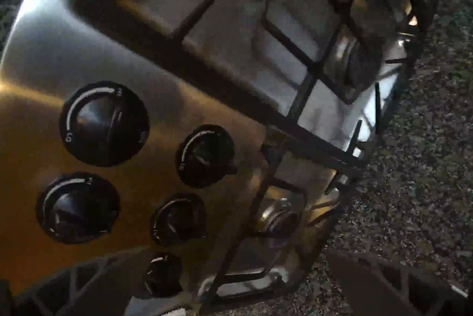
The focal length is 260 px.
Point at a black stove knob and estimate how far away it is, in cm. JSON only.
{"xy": [103, 120], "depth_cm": 19.0}
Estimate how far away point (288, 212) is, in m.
0.393
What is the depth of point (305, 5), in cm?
25.2
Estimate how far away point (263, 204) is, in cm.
34.8
